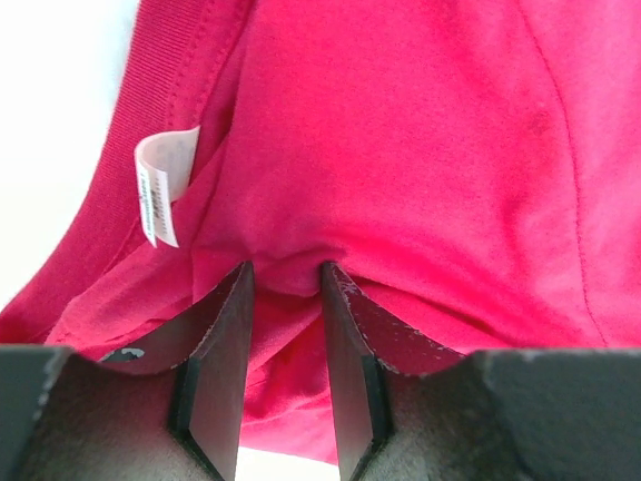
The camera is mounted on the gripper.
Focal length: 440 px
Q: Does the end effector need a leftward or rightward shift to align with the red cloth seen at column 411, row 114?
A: right
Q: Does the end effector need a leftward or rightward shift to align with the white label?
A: left
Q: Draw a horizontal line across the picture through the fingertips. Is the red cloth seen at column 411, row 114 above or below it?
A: above
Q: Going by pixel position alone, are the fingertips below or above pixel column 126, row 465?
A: above
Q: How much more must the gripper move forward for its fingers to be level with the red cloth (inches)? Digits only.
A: 0.7
